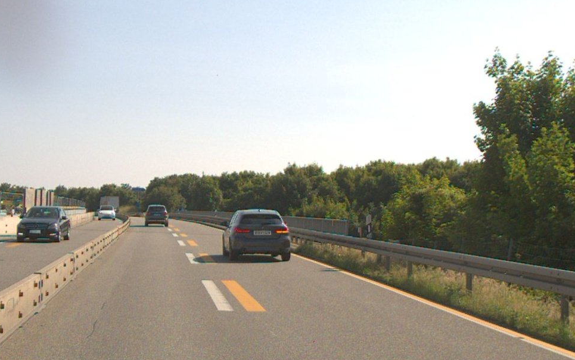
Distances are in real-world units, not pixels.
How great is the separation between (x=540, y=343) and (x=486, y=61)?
19.4 meters

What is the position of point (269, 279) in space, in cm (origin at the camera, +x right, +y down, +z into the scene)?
(-40, 205, 2090)

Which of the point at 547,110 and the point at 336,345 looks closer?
the point at 336,345

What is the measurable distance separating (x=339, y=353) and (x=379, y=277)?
37.7 ft

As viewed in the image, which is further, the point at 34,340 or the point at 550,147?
the point at 550,147

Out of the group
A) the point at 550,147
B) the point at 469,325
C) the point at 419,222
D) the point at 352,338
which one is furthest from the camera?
the point at 419,222

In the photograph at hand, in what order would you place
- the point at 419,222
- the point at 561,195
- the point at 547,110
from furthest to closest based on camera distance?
1. the point at 419,222
2. the point at 547,110
3. the point at 561,195

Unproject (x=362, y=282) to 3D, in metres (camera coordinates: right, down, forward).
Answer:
(1.54, 2.02, 20.14)

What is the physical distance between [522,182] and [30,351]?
17294 mm

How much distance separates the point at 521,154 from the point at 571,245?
3.84 m

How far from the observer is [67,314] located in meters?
13.7

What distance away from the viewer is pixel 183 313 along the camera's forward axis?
14.2m

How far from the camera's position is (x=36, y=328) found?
12018 millimetres

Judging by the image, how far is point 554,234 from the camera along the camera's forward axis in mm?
23241

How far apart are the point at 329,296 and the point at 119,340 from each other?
6.66 metres

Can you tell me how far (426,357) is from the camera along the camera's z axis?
1042 cm

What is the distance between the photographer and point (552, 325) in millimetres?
13175

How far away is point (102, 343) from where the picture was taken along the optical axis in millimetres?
10817

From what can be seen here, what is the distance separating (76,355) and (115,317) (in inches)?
137

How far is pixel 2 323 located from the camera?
33.6ft

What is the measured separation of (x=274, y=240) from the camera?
27.1 meters

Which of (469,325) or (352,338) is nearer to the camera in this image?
(352,338)

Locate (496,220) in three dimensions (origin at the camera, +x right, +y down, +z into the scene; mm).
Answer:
(5051, 954, 24142)
